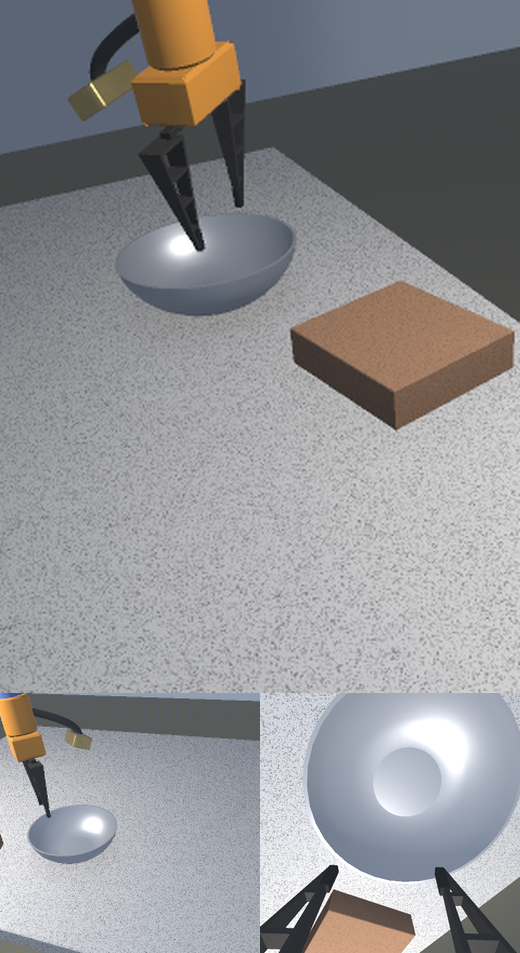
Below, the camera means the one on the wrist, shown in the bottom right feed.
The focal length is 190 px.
Q: Find the distance between the box at pixel 357,932 and the camera. A rough figure will do.
A: 240 millimetres
Q: What's the distance to the bowl at pixel 412,778 from the camera position? A rough figure will do.
A: 202 millimetres
Q: Give the depth of the point at 394,911 relative to the camera. A rough figure will do.
A: 273 millimetres
Q: In this photo, does the point at 399,902 lie less than 400 millimetres from the point the shot was taken from? Return a boolean.
A: True
Q: When you look at this photo, can you tell me which of the two, the point at 493,800 or the point at 427,831, is positioned farther away from the camera that took it?
A: The point at 427,831
